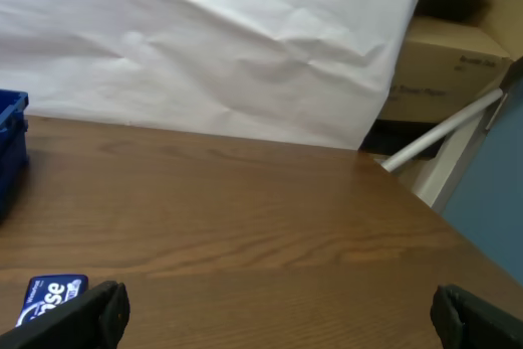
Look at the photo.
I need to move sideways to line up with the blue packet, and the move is 7.0 in to the left.
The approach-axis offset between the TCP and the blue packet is 4.0 in.
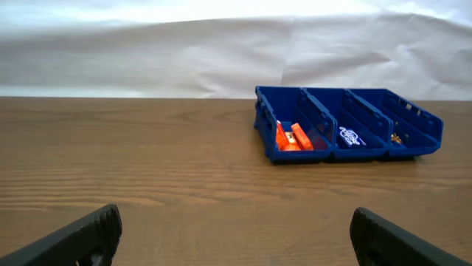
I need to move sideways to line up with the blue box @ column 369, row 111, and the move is 9.0 in to the right.
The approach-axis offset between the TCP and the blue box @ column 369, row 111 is 13.7 in.
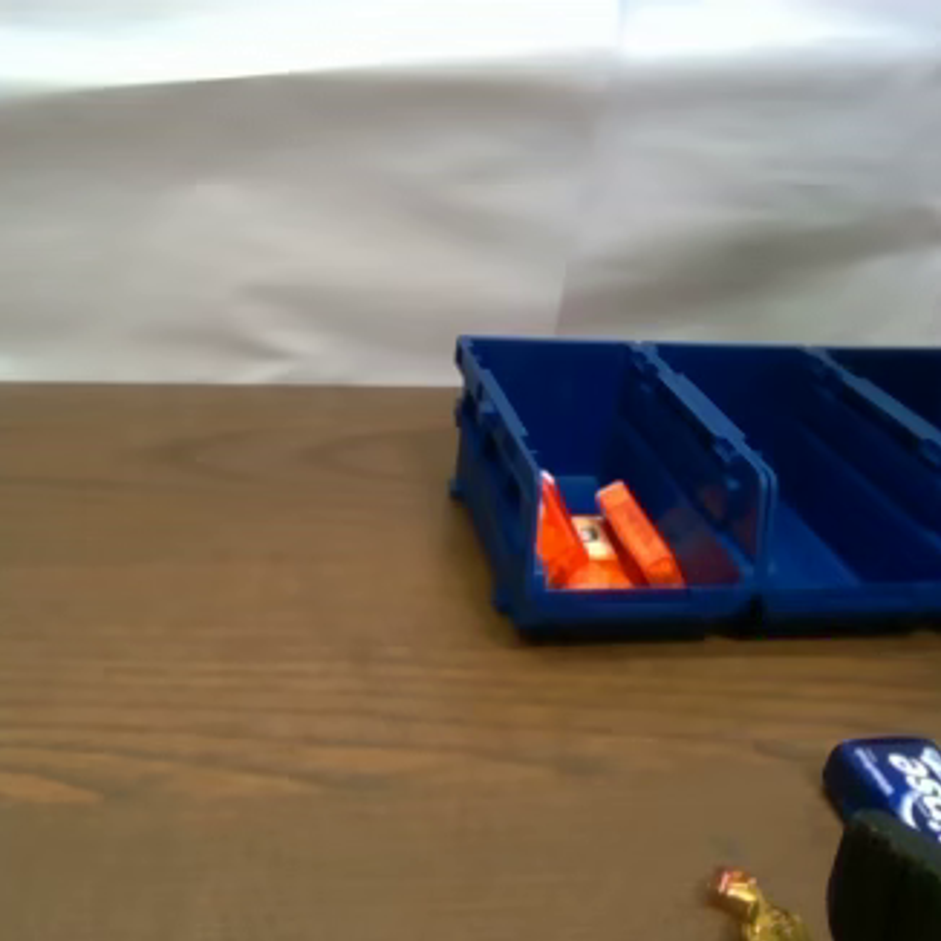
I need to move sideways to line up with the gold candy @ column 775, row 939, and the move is 4.5 in to the right.
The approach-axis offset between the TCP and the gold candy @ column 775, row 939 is 5.0 in.
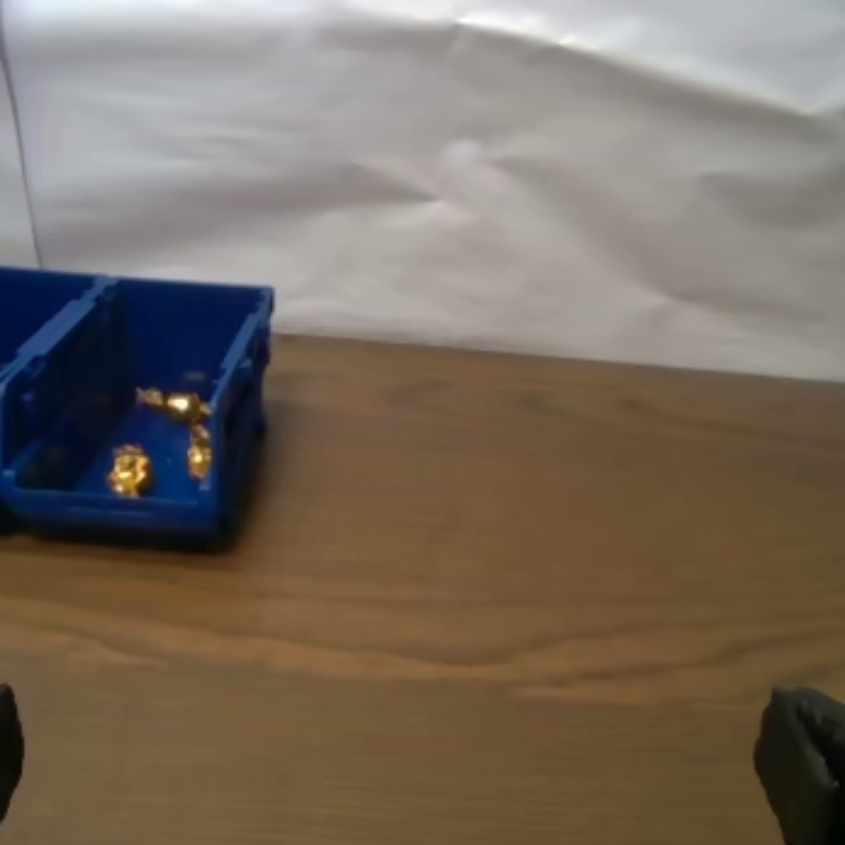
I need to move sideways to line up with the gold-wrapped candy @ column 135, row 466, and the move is 5.7 in to the left.
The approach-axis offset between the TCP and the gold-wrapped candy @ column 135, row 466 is 11.4 in.
